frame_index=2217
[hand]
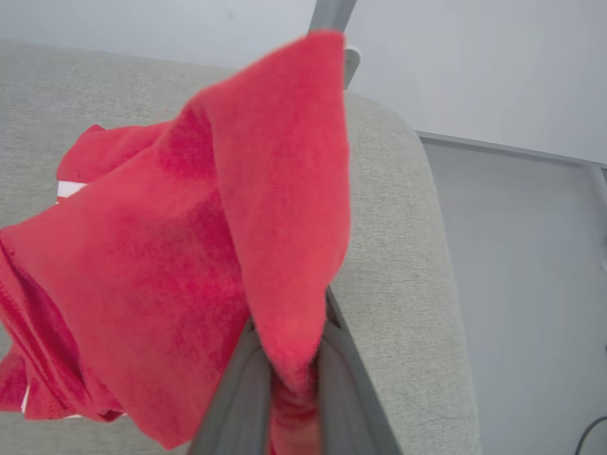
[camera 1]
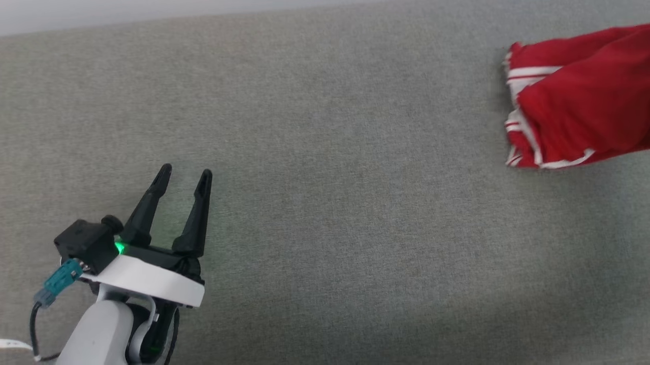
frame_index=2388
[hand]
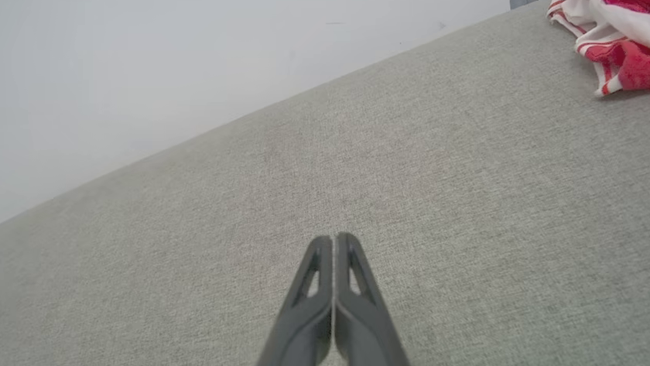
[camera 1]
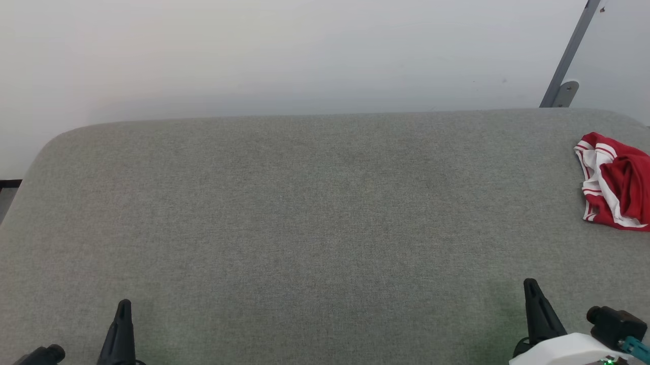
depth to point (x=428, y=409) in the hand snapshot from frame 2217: 23.9 cm
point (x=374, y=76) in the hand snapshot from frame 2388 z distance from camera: 37.8 cm
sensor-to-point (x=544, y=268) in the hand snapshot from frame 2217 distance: 92.1 cm
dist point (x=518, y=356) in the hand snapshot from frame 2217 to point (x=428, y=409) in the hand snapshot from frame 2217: 74.8 cm
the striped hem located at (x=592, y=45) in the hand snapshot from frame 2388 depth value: 24.4 cm
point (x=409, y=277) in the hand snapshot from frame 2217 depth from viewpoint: 27.5 cm
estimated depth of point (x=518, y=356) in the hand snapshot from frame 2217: 80.8 cm
